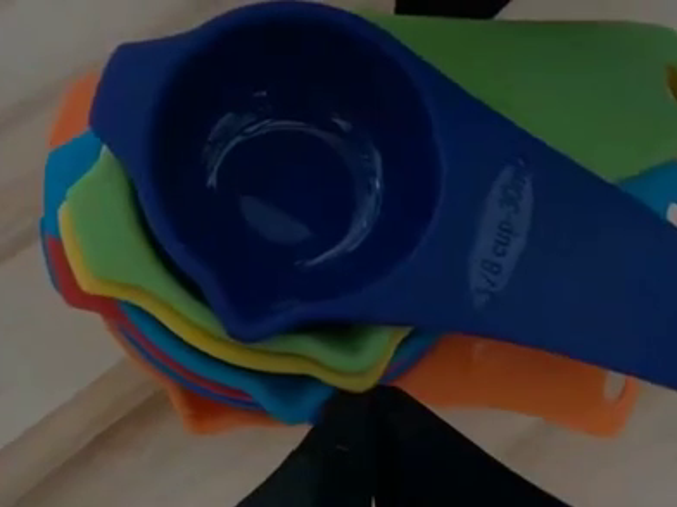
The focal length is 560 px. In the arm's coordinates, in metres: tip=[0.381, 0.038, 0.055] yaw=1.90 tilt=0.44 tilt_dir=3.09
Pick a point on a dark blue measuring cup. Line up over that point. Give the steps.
Dark blue measuring cup: pixel (353, 199)
Spot straight below the gripper: (322, 390)
Offset right in the picture: about -0.007 m (measured in the arm's xy plane; from this camera angle, the point appears right of the landing spot)
Offset up in the picture: about 0.039 m
Picture right, in the arm's axes = (cos(yaw), sin(yaw)) = (cos(1.90), sin(1.90)) = (-0.323, 0.946)
Picture up, in the arm's axes = (-sin(yaw), cos(yaw)) = (-0.946, -0.323)
Move = offset right * picture right + offset up * picture up = -0.007 * (-0.323, 0.946) + 0.039 * (-0.946, -0.323) = (-0.035, -0.019) m
Target = tip + move = (0.381, 0.038) + (-0.035, -0.019) = (0.346, 0.019) m
Length of the move = sqrt((-0.035)^2 + (-0.019)^2) = 0.040 m
Lined up to begin with (within 0.02 m)? 0.040 >= 0.02, so no
